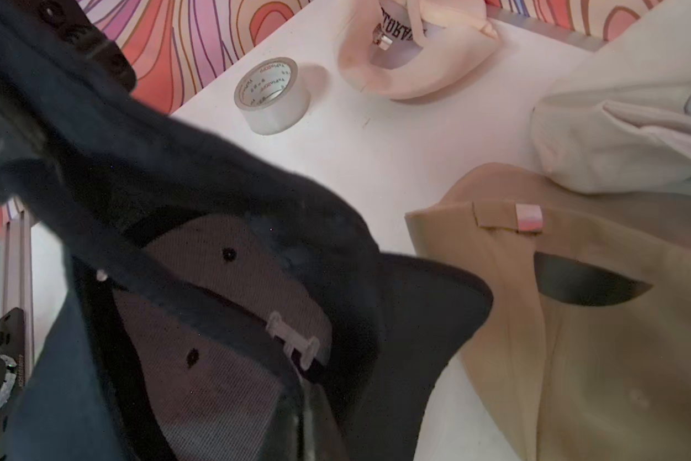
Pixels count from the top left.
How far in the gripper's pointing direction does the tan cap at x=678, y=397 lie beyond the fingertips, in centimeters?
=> 7.1 cm
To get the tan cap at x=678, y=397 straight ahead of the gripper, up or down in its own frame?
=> down
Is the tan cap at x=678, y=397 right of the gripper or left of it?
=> right
